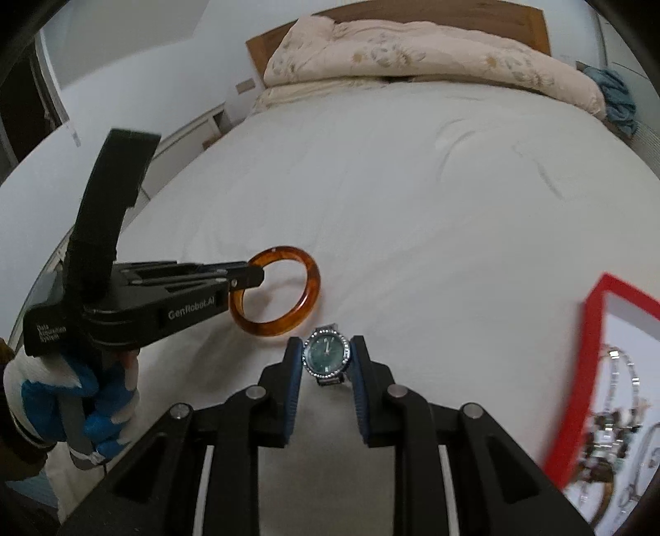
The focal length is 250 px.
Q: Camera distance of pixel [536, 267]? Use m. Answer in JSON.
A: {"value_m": 0.168}
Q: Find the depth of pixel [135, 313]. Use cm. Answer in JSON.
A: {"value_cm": 8.1}
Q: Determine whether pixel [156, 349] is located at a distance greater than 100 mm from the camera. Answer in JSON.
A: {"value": true}
